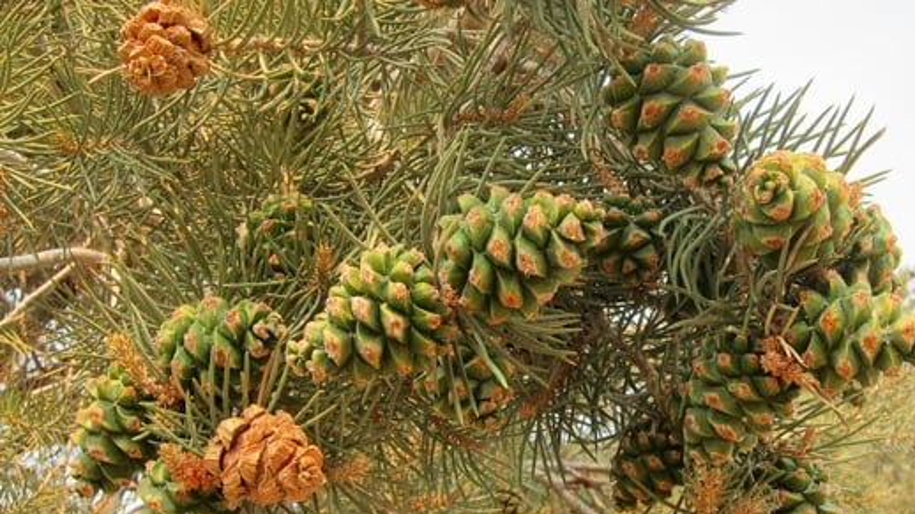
Prompt: open gripper how much for the open pine cone located at (x=264, y=458)? Report lengths in centimeters.
Response: 4.5

Prompt: Before I do anything, I need to know how wide the large green cone located at (x=377, y=320) is. Report lengths in centimeters.
Response: 4.6

Prompt: The green pine cone located at (x=514, y=249): how wide? Report lengths in centimeters.
Response: 4.7

Prompt: Compute the norm of the vector from the large green cone located at (x=377, y=320) to the open pine cone located at (x=264, y=458). Report lengths in centimeters.
Response: 7.0

Prompt: How far off is the large green cone located at (x=377, y=320) from whoever took this picture? Report lengths in centimeters.
Response: 58.2

